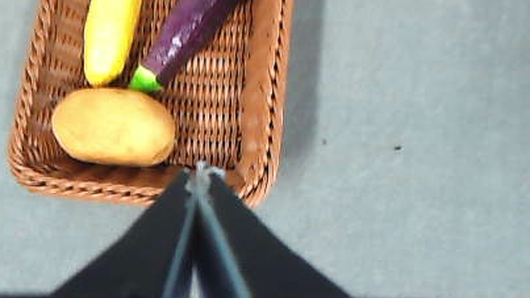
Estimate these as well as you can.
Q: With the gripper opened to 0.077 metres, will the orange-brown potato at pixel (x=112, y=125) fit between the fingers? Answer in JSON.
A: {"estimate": true}
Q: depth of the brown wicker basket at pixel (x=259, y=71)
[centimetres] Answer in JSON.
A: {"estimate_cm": 42.7}
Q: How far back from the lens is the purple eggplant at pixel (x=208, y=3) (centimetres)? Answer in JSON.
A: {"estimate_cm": 44.8}
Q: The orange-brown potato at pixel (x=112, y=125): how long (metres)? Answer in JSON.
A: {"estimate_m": 0.088}
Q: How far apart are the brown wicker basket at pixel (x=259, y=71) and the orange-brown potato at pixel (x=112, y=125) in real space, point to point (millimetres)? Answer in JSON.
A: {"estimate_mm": 112}
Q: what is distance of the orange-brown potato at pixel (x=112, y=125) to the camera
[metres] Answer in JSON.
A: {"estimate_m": 0.407}
